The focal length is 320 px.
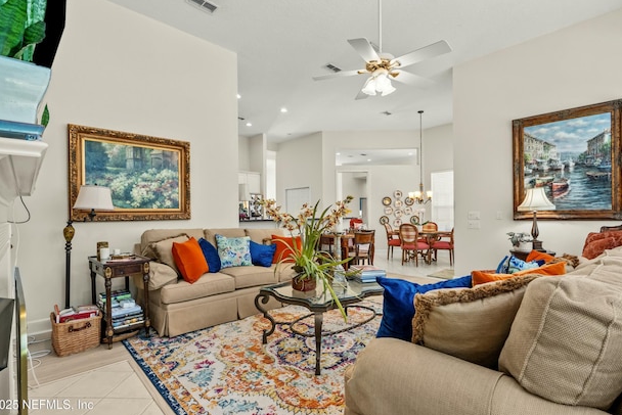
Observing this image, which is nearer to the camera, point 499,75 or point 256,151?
point 499,75

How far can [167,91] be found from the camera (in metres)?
3.72

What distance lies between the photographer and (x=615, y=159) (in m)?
3.35

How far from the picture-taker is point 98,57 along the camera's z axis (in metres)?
3.21

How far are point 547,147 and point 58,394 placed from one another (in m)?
5.19

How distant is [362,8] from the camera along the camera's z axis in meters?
3.28

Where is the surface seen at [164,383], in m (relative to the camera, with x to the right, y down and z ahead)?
(-0.99, 1.19, 2.14)

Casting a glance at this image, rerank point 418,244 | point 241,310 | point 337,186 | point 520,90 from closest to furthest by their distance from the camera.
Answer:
point 241,310, point 520,90, point 418,244, point 337,186

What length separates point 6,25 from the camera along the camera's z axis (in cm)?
61

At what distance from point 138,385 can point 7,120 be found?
2150 millimetres

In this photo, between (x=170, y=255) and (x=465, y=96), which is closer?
(x=170, y=255)

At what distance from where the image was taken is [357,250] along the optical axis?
554 cm

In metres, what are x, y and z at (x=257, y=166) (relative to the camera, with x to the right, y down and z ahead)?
(-1.37, -1.06, 8.08)

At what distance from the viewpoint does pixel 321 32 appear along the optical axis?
3713 mm

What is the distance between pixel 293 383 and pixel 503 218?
11.5ft

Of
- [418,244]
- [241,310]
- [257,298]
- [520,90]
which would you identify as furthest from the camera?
[418,244]

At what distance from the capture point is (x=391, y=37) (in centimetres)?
382

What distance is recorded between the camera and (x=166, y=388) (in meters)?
2.09

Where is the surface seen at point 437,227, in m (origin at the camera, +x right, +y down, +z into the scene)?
(3.23, 0.51, 8.13)

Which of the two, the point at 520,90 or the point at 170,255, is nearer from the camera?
the point at 170,255

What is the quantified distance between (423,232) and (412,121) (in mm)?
2645

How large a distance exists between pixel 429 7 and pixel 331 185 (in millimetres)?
5213

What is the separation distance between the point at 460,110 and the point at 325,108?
9.03 feet
